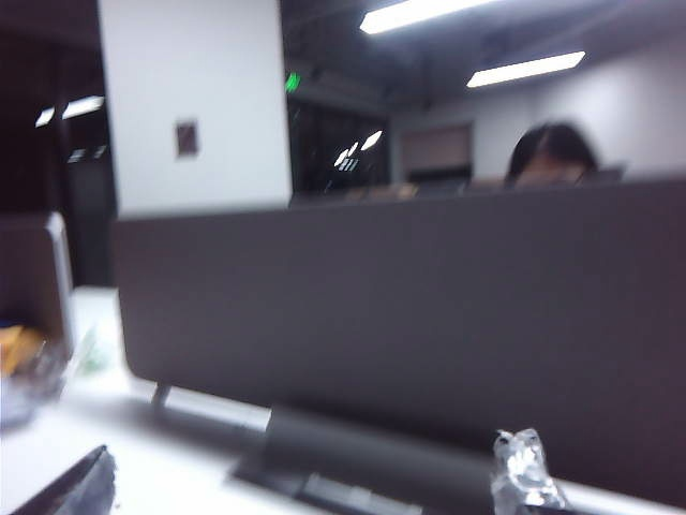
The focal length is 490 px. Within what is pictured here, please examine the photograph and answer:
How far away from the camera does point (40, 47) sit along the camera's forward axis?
405.2 cm

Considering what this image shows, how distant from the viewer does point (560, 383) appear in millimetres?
498

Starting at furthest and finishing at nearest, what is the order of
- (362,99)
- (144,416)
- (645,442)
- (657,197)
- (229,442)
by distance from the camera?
(362,99) → (144,416) → (229,442) → (645,442) → (657,197)

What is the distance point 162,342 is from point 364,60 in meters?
5.448

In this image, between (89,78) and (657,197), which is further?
(89,78)

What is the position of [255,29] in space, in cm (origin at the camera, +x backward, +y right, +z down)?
(-324.6, -62.0, -150.0)

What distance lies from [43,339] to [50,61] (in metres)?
4.025

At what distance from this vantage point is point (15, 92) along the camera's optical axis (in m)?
3.975

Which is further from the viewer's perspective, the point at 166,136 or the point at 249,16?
the point at 249,16

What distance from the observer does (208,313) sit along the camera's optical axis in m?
0.783

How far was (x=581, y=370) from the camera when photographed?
485mm

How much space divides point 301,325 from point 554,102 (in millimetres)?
5195

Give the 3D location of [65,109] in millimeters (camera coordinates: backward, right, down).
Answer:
(-4172, -2414, -1244)

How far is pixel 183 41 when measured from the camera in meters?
2.974

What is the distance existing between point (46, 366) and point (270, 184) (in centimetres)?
250.8

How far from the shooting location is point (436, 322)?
1.846 ft

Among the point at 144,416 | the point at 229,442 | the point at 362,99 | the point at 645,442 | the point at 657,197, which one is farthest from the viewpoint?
the point at 362,99

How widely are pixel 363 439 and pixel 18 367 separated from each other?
2.607ft

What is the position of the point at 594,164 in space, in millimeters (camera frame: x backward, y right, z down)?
(-1289, 645, -240)

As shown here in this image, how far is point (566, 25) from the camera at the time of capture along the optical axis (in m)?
4.864

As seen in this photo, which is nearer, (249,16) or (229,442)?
(229,442)

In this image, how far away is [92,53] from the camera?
4.283m

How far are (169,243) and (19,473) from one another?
386 mm
